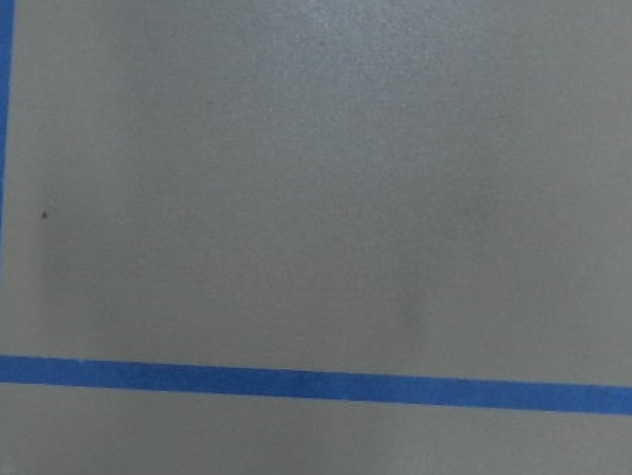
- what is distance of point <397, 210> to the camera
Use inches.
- 9.8 in
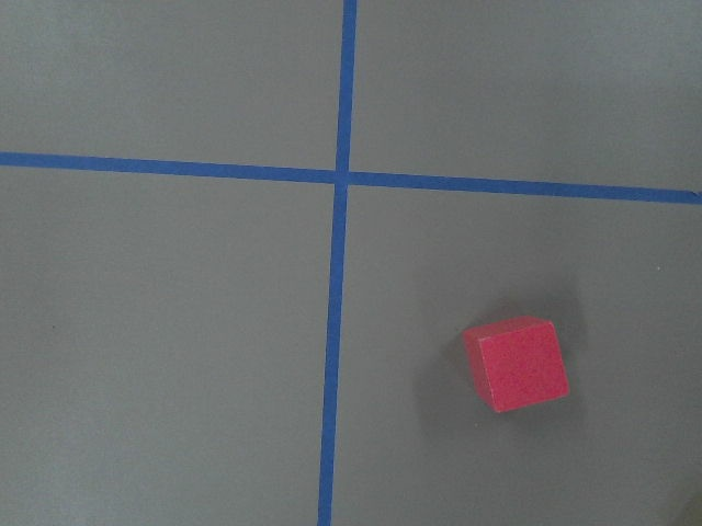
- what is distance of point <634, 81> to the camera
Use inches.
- 15.1 in
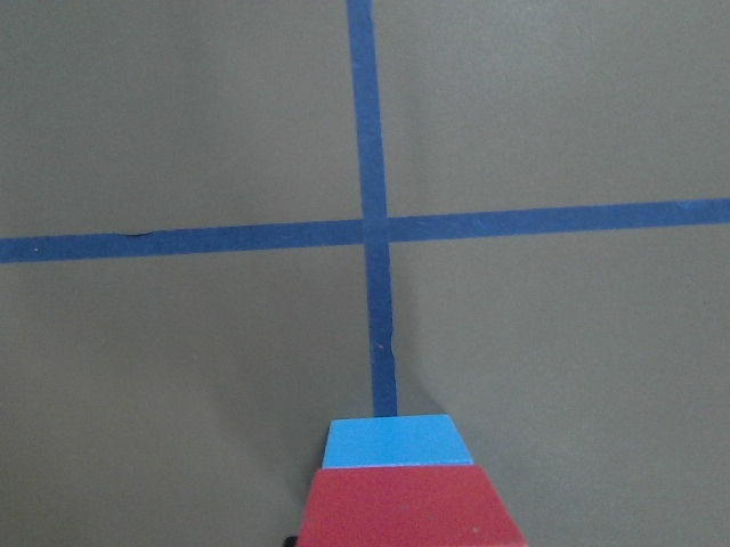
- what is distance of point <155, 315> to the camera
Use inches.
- 8.6 in
